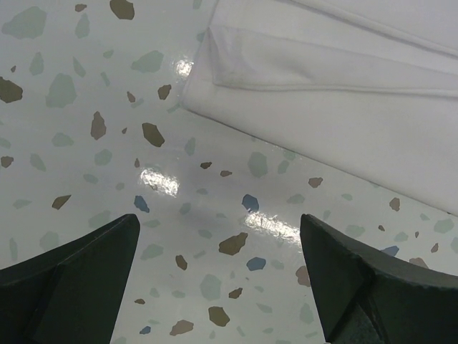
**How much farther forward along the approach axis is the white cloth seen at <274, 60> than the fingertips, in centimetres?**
11.5 cm

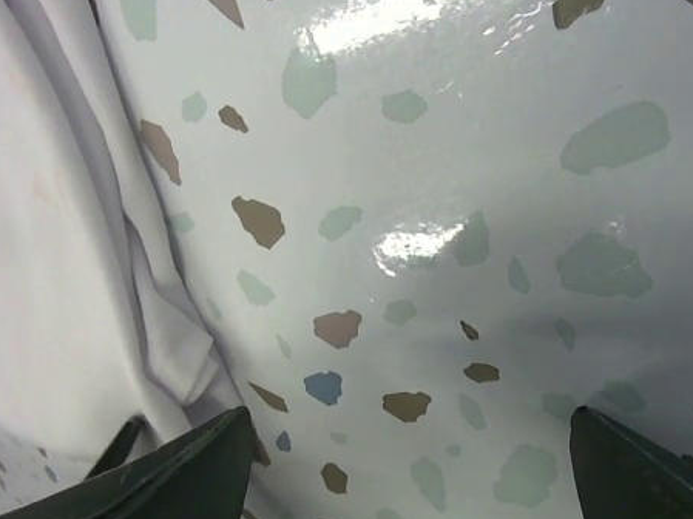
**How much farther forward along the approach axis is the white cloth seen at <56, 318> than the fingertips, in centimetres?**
7.2 cm

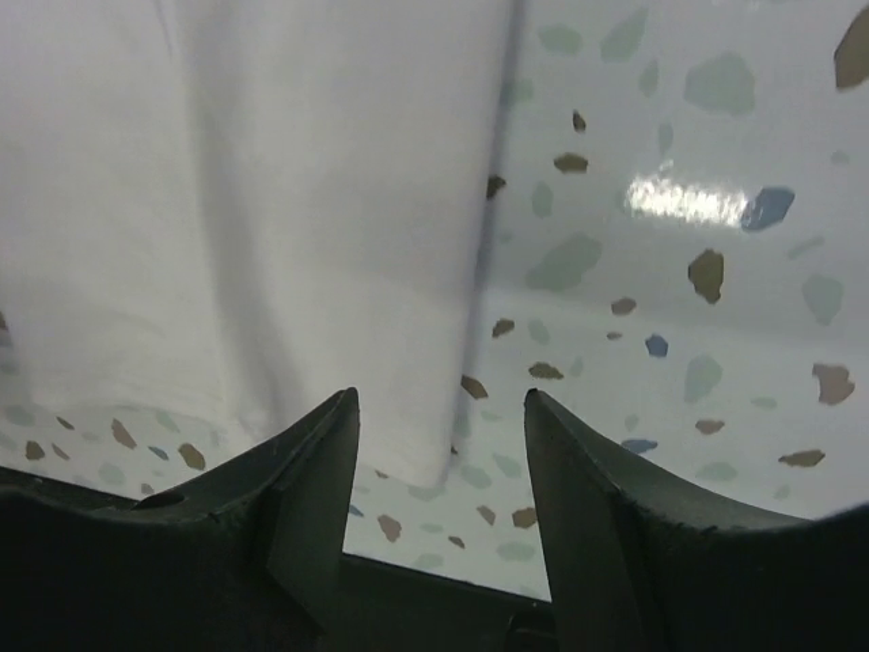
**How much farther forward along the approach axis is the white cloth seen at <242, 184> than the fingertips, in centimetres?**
8.3 cm

